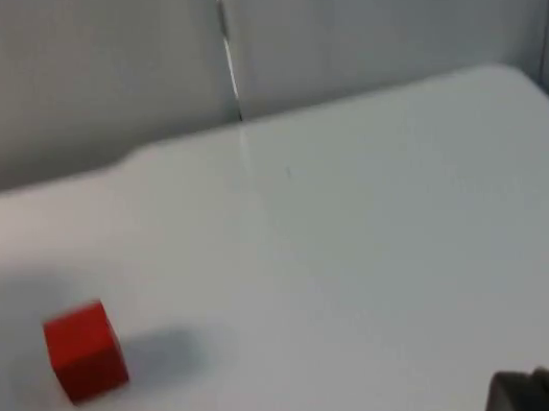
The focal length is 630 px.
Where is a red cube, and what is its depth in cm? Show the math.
Location: (82, 343)
Edge pixels: (68, 314), (101, 392)
Apparent size = √((101 - 68)² + (392 - 314)²) = 85 px
Actual size ≈ 6.9 cm
Depth = focal length · actual size / apparent size = 630 · 6.9 / 85 = 51.1 cm
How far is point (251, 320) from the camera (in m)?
0.569
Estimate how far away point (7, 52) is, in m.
0.708
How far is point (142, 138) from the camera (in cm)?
81.0
